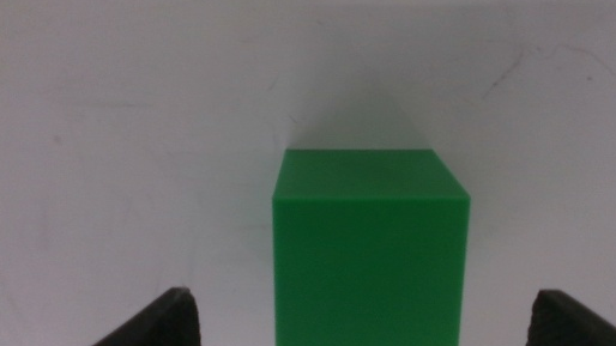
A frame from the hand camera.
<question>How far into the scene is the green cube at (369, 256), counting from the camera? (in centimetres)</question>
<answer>approx. 14 cm</answer>
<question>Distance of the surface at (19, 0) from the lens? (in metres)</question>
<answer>approx. 0.17 m</answer>
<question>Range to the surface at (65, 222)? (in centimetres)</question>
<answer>approx. 19 cm</answer>
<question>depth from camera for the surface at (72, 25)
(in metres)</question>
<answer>approx. 0.17 m</answer>
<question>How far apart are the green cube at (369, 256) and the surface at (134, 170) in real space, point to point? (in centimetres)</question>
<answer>approx. 9 cm</answer>
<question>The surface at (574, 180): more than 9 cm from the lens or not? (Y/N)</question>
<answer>Y</answer>
